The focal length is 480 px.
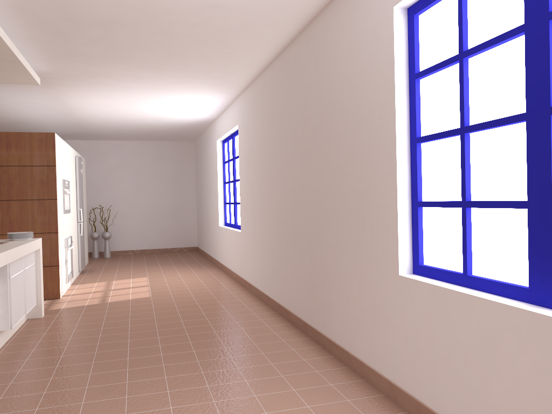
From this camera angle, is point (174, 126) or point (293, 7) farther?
point (174, 126)

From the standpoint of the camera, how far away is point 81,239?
25.4 ft

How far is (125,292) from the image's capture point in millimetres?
6069

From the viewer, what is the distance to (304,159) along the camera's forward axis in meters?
3.93

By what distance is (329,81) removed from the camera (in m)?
3.40

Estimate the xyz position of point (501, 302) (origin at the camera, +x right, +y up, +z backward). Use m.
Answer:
(0.88, -0.37, -1.87)

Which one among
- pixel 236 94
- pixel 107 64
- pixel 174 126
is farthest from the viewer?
pixel 174 126

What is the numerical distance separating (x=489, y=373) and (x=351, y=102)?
5.92ft

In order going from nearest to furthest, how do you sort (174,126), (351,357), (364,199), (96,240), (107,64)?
(364,199)
(351,357)
(107,64)
(174,126)
(96,240)

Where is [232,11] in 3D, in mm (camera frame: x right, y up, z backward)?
(-313, 1412, -3453)

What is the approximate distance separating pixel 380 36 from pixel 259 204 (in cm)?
296

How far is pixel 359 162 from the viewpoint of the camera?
2977mm

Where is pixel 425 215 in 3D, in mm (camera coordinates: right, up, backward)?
(814, -46, -2612)

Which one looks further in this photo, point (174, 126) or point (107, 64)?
point (174, 126)

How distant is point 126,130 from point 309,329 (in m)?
6.38

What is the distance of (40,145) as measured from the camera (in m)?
5.69

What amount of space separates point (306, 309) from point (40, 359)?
2.06 metres

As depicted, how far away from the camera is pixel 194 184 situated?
1089 centimetres

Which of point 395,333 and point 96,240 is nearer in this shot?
point 395,333

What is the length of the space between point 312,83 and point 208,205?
5.67 m

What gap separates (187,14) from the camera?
3.48 meters

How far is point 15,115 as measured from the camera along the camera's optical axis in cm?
723

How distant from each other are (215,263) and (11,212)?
3.63 metres
